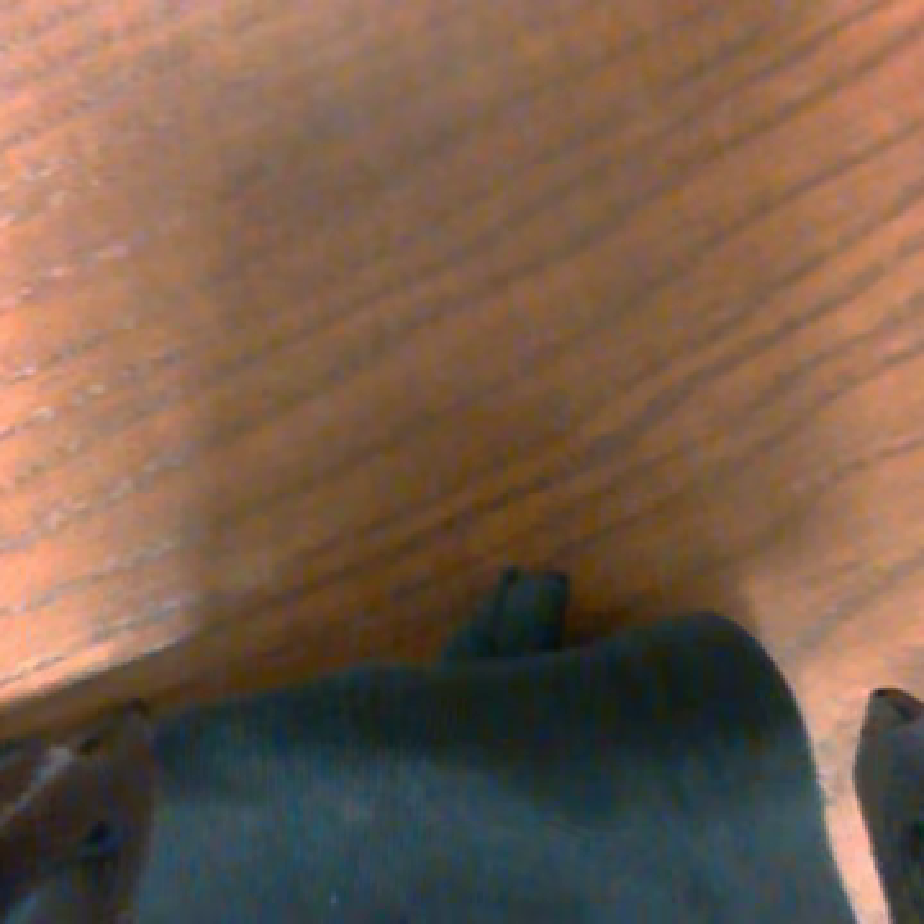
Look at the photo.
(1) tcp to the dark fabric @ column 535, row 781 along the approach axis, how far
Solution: Looks like 9 millimetres.
